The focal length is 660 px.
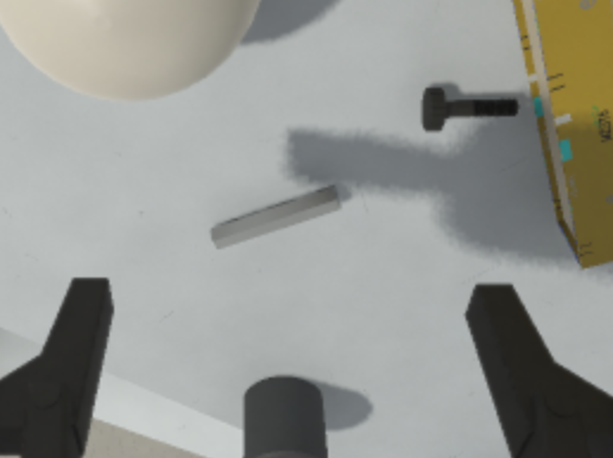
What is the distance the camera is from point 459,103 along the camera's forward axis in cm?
18.4

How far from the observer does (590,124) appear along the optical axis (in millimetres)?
173

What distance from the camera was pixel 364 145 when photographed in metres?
0.200

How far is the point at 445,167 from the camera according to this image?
0.682ft

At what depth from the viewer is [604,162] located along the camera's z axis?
0.598ft

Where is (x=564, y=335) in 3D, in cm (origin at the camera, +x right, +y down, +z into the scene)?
(9.9, 4.1, 27.0)

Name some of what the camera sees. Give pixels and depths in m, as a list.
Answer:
- cylinder [283,435]: 0.258 m
- bolt [459,107]: 0.184 m

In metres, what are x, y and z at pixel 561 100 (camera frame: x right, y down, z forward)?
(0.062, -0.032, 0.168)

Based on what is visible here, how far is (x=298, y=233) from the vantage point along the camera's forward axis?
22.3 cm

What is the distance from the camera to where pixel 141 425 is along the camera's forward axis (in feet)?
0.993

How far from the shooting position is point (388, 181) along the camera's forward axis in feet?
0.690
